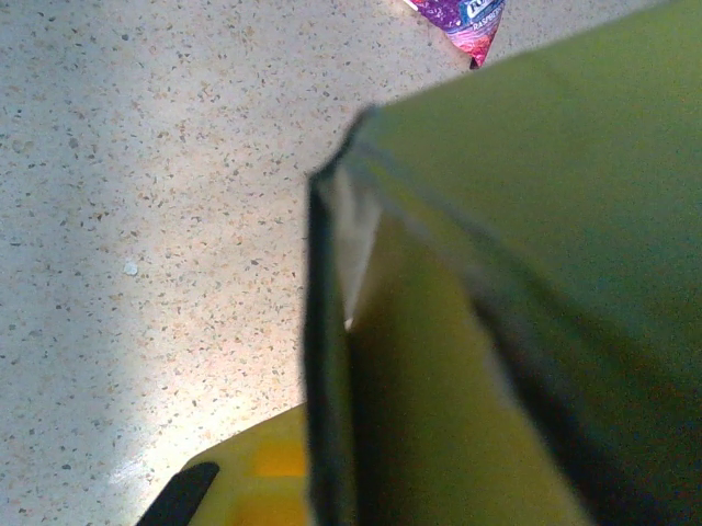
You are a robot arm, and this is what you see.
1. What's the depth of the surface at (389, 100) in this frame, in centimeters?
Around 31.6 centimeters.
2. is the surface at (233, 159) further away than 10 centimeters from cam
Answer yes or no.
Yes.
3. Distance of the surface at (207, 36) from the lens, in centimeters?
Around 24.6 centimeters.
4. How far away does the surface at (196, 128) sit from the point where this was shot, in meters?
Around 0.250 meters.
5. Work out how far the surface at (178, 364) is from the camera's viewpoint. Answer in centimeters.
Around 26.2 centimeters.
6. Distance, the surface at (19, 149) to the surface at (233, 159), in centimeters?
Around 10.6 centimeters.
